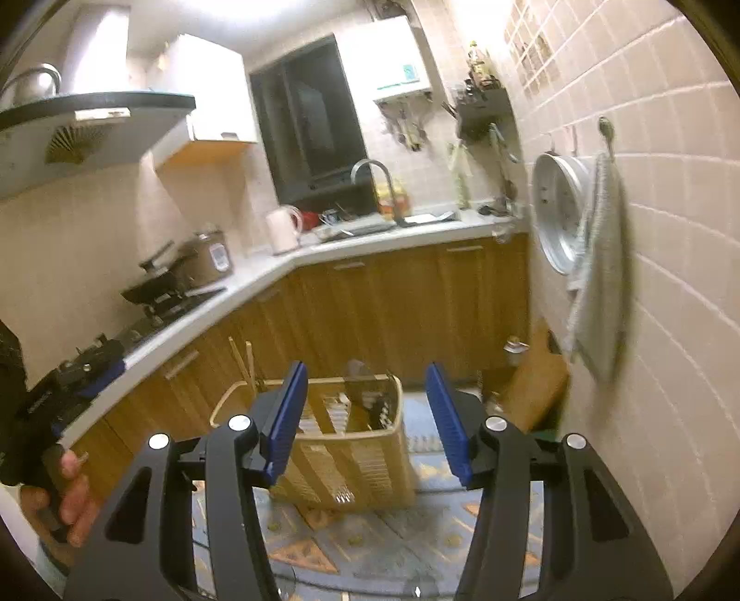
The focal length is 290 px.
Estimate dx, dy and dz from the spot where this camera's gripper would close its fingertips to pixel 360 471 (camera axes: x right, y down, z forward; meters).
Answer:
(-0.010, 0.119, 0.097)

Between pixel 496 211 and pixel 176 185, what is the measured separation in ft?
5.37

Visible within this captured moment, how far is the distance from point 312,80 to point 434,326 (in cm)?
172.4

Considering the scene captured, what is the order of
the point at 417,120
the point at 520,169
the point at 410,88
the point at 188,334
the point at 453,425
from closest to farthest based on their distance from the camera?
the point at 453,425 → the point at 188,334 → the point at 520,169 → the point at 410,88 → the point at 417,120

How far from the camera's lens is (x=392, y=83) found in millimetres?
1212

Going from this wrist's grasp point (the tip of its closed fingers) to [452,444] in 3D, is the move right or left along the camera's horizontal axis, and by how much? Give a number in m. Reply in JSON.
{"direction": "right", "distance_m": 0.025}

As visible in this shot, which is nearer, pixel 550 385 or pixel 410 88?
pixel 550 385

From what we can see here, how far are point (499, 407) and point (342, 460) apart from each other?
1025mm

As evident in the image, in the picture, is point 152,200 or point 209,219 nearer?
point 152,200

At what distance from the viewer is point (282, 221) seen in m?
1.38

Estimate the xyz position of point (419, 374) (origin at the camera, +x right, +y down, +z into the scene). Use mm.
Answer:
(256, 376, 1408)

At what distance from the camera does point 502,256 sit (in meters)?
1.05

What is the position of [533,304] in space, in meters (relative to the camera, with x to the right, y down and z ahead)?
(0.678, 0.016, 1.041)

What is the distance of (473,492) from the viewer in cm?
25.2

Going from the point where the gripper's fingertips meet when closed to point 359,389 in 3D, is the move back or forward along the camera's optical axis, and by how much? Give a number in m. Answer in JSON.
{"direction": "forward", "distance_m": 0.134}

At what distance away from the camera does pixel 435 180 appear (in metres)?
1.52

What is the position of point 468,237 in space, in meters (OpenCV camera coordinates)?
(0.389, -0.250, 1.059)

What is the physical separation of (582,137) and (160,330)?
1.19m

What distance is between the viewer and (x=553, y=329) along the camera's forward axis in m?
0.79

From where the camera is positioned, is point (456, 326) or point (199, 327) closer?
point (199, 327)

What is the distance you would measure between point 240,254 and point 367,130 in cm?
112.8

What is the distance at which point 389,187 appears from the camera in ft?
4.68

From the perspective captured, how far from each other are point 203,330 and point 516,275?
1180 millimetres

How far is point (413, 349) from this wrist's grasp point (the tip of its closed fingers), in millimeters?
1256

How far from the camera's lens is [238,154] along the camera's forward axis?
1.48m

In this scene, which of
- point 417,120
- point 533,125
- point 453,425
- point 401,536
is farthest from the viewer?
point 417,120

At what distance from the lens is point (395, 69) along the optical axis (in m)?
1.17
